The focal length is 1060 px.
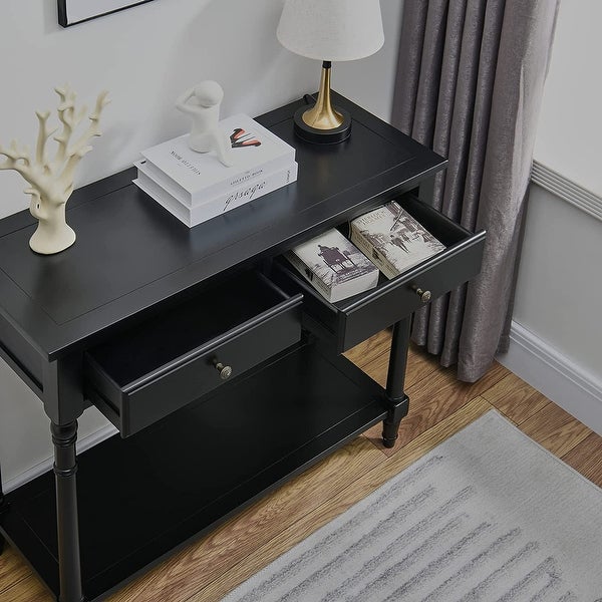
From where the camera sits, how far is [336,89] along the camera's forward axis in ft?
8.07

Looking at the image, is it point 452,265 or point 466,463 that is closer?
point 452,265

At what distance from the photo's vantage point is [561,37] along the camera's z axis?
94.5 inches

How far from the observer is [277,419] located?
96.4 inches

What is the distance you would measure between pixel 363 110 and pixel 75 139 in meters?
0.65

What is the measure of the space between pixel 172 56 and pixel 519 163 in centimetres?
83

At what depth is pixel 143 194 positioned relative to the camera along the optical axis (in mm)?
2043

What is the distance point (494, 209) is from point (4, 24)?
3.91 feet

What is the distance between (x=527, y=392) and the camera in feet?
8.97

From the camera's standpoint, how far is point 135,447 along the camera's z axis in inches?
92.9

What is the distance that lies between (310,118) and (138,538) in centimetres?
94

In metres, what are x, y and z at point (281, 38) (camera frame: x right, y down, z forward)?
(-0.04, -0.51, 2.06)

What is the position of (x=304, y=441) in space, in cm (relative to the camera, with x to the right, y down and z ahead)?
(1, 32, 241)

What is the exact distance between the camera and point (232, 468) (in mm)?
2338

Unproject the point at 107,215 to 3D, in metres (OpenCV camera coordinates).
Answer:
(-0.36, -0.16, 1.99)

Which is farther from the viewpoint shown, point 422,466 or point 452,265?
point 422,466

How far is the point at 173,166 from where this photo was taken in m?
1.98

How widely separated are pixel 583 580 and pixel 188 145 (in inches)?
49.3

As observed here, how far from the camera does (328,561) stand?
2.30 metres

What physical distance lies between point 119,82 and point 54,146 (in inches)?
6.8
